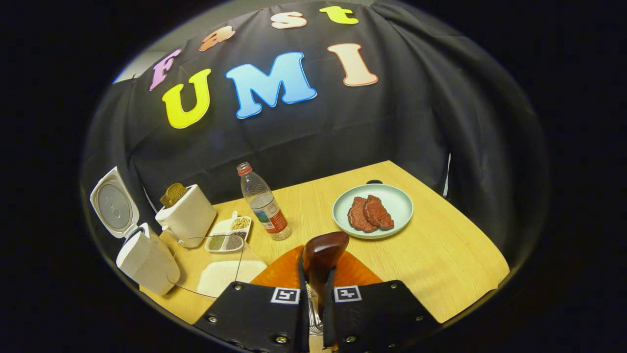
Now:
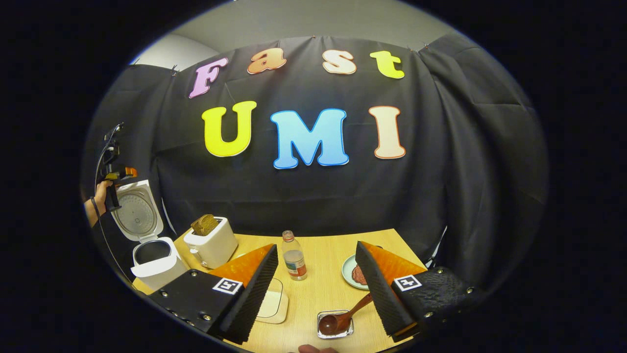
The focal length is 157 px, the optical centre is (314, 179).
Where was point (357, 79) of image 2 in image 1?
[309, 29]
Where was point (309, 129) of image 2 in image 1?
[267, 74]
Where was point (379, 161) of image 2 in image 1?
[351, 90]
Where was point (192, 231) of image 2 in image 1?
[163, 208]
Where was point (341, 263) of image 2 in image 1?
[331, 205]
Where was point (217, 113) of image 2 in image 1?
[175, 90]
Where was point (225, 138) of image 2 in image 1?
[185, 109]
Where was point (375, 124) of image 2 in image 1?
[337, 58]
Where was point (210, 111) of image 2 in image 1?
[169, 92]
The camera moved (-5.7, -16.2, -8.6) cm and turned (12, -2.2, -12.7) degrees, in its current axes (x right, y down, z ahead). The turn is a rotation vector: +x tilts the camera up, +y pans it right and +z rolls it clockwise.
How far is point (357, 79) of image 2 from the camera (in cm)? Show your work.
Same point in image 1: (309, 29)
Lens distortion: too large to triangulate
Estimated depth ~ 66.2 cm
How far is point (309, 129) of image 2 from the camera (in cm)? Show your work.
Same point in image 1: (267, 74)
Lens distortion: too large to triangulate
Estimated depth ~ 70.4 cm
